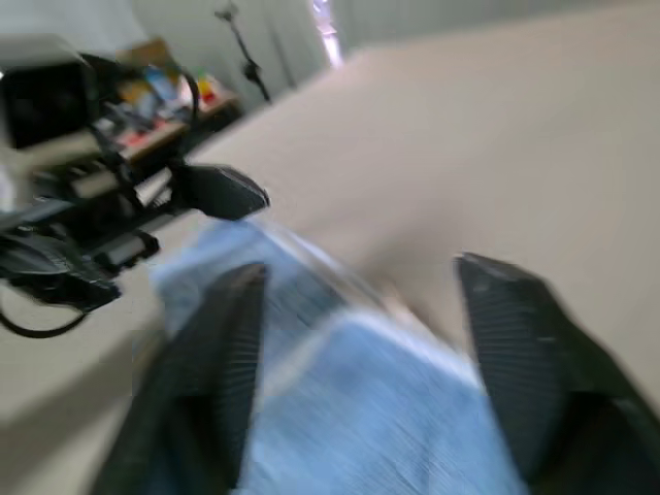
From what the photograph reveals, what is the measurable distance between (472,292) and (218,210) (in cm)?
15.5

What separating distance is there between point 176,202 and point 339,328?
0.11 metres

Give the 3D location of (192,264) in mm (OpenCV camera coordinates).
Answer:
(-117, 17, 351)

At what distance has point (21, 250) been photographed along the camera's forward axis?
16.8 cm

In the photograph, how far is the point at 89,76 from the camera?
0.630ft

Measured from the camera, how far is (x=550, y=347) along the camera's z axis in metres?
0.07

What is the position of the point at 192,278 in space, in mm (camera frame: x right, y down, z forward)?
(-111, 28, 333)

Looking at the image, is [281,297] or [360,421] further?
[281,297]

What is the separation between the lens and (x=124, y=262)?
8.14 inches

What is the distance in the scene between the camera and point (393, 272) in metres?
0.25

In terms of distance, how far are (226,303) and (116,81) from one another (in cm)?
19.2

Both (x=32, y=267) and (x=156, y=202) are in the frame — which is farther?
(x=156, y=202)

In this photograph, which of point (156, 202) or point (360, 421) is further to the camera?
point (156, 202)

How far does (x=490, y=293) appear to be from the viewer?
8.4 centimetres

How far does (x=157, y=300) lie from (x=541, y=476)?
0.32 m

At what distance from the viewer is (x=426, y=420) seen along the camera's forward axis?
0.15 m

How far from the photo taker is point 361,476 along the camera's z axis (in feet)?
0.48

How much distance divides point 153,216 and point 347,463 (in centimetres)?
15.7

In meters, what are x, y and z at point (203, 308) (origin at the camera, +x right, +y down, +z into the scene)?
(-0.023, 0.012, 0.076)

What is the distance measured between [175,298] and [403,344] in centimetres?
21.0

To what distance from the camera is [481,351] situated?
3.57 inches
